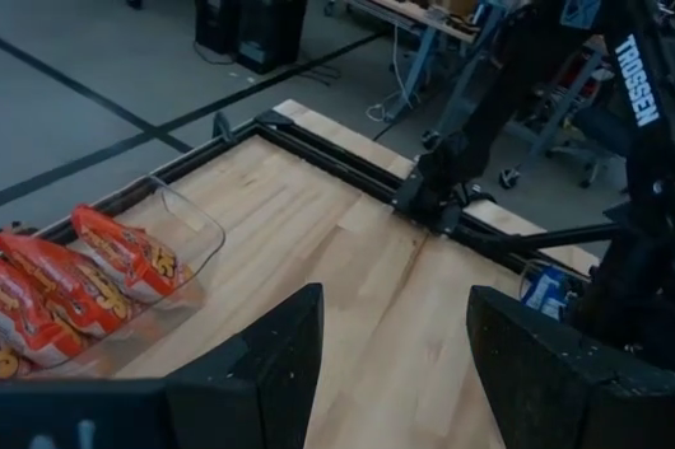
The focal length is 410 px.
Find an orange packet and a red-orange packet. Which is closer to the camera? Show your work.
Orange packet: pixel (24, 324), depth ~ 32.8 cm
Red-orange packet: pixel (138, 261), depth ~ 42.4 cm
Comparison: 32.8 < 42.4
Answer: orange packet
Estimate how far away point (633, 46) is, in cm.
40.3
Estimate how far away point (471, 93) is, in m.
3.16
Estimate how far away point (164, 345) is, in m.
0.46
